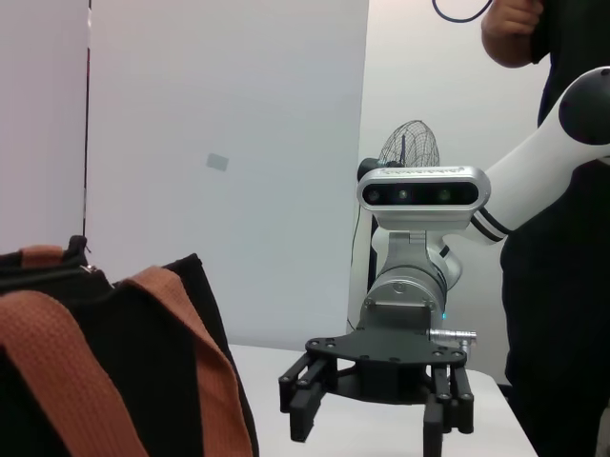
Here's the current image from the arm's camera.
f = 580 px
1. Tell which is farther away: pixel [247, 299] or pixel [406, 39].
Pixel [406, 39].
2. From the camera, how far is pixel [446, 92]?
Approx. 2.07 m.
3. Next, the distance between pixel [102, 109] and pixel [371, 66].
Approx. 1.42 m.
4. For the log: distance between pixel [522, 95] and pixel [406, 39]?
Approx. 0.45 m.
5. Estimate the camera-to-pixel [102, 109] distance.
Approx. 0.84 m.
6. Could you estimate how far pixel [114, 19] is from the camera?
Approx. 0.82 m.
